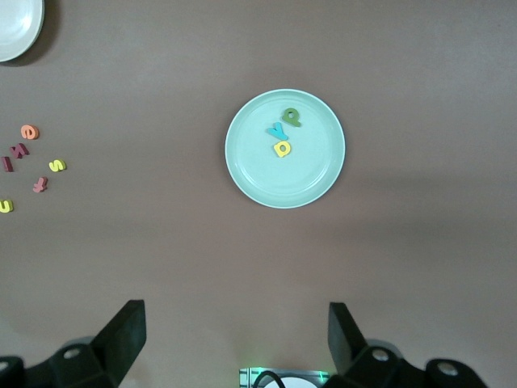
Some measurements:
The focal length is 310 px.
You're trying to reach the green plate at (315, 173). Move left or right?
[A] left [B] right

B

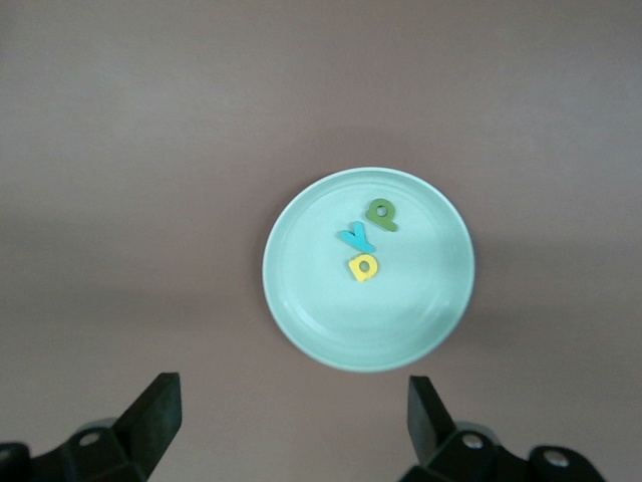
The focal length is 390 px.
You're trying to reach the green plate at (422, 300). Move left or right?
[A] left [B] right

B

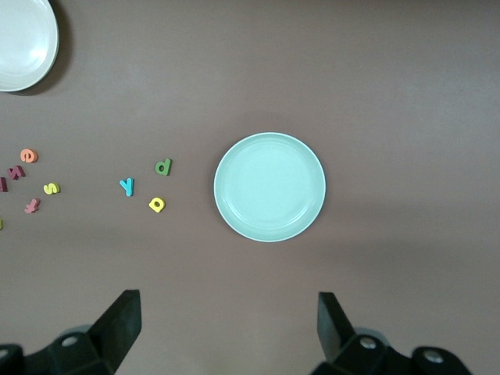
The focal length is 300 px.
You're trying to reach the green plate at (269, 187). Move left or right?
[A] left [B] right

B

